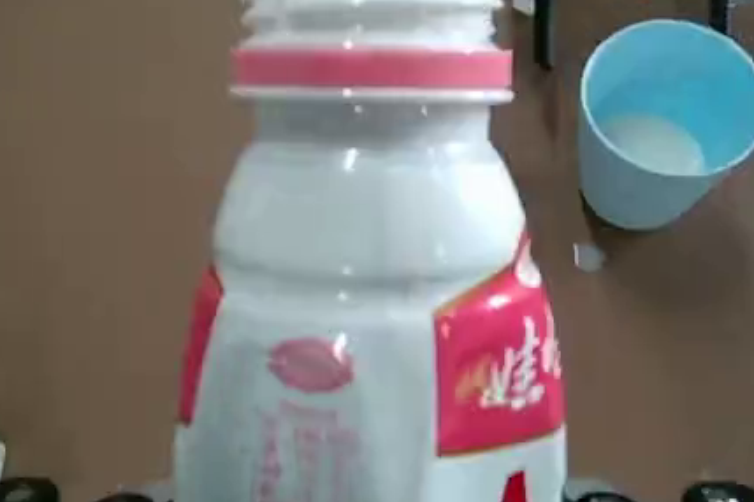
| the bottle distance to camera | 8.2cm |
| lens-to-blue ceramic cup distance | 33.3cm |
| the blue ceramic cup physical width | 9.1cm |
